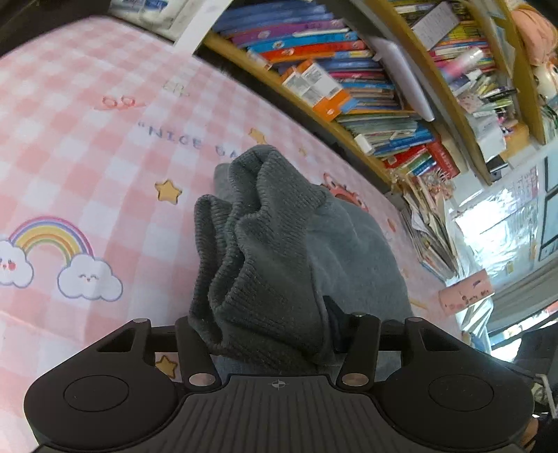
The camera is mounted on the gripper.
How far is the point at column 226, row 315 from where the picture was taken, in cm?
Somewhere near 9 cm.
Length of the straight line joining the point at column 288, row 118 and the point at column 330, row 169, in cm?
It's about 13 cm.
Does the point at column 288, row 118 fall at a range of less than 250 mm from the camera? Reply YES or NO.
NO
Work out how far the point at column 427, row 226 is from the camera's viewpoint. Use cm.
Estimated at 61 cm.
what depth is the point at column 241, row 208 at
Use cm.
The point at column 241, row 208 sits about 10 cm away.
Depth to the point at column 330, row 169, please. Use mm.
I'd estimate 483 mm.
